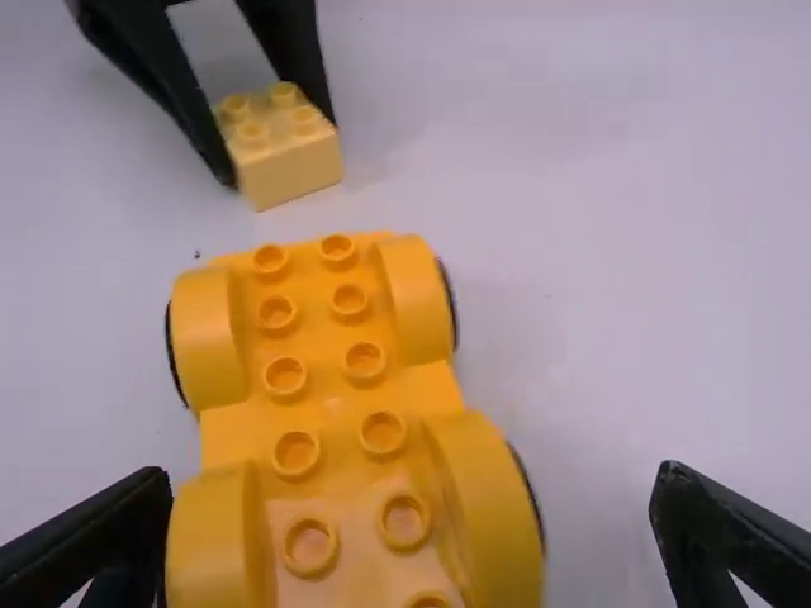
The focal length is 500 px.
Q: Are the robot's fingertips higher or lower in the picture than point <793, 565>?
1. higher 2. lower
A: 1. higher
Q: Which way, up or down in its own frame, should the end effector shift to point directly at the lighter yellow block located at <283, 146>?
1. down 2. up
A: 2. up
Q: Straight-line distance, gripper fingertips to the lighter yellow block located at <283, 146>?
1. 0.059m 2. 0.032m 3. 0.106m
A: 3. 0.106m
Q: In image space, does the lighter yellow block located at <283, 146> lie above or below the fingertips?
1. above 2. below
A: 1. above
